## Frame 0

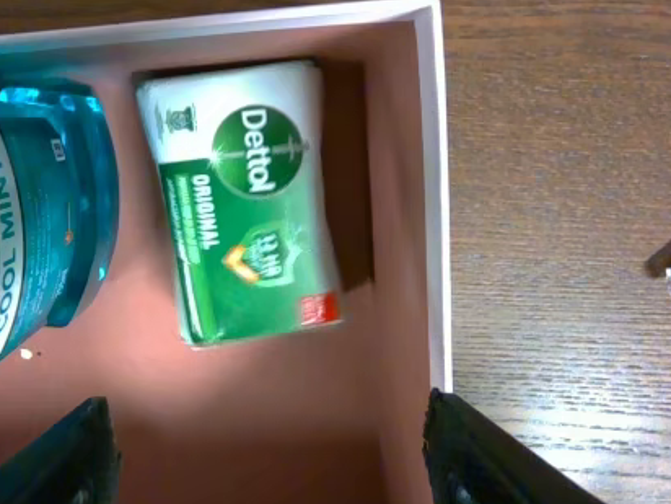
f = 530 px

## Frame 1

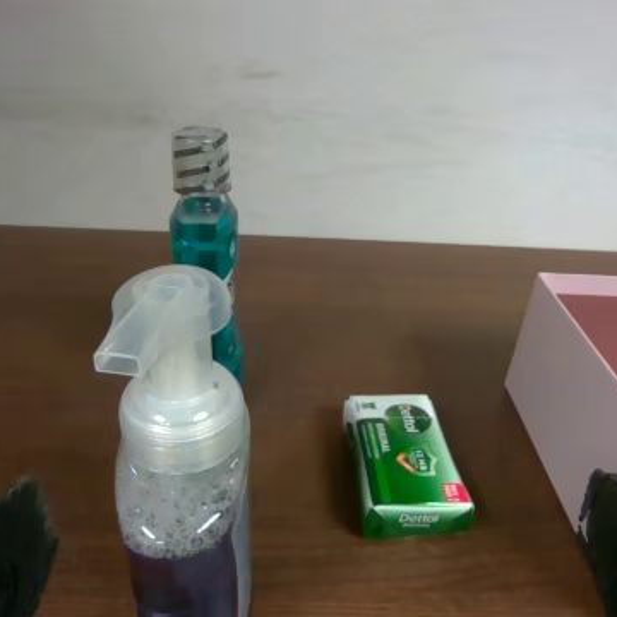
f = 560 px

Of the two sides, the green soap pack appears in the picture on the right.
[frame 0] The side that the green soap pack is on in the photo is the left.
